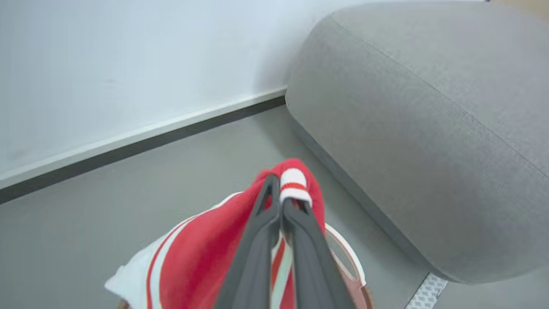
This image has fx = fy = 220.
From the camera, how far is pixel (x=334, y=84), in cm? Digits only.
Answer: 41.6
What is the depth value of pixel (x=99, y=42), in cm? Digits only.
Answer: 34.6
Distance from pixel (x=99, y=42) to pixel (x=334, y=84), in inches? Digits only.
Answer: 15.8
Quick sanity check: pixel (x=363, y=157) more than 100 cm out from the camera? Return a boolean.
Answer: false
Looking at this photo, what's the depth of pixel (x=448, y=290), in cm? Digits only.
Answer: 46.1
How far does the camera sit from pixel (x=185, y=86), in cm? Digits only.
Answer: 49.7
